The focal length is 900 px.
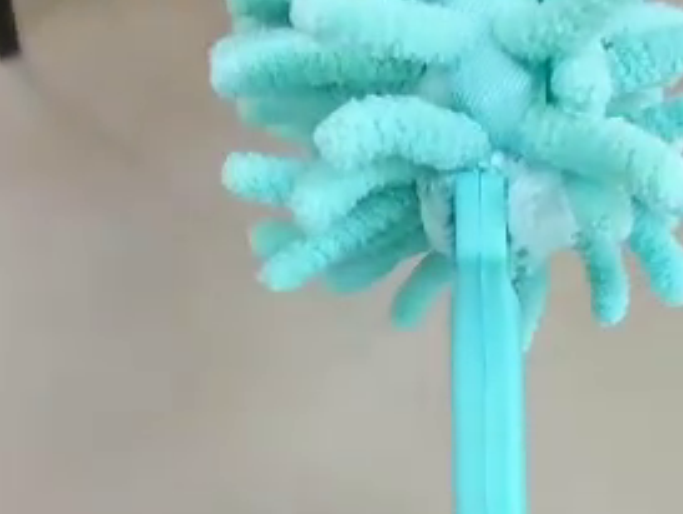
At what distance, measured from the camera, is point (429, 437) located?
0.431 meters

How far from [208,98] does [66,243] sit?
96 mm

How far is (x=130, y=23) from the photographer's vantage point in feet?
1.391

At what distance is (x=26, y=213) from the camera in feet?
1.302

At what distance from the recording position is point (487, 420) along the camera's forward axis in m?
0.122

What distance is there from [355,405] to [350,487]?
3.9cm

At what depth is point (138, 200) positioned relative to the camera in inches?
16.22

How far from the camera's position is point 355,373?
16.80 inches

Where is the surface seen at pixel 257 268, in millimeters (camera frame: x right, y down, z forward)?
(-39, 5, 422)

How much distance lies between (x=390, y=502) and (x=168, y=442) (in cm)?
11.0

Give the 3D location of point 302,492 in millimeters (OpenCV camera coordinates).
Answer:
(-18, 109, 410)

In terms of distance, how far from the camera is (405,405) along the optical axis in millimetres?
431

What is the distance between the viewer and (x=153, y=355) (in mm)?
403

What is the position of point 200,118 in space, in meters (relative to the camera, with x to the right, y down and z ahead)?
(-0.067, -0.067, 0.426)

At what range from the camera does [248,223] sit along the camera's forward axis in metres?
0.424

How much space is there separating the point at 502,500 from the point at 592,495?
1.187ft
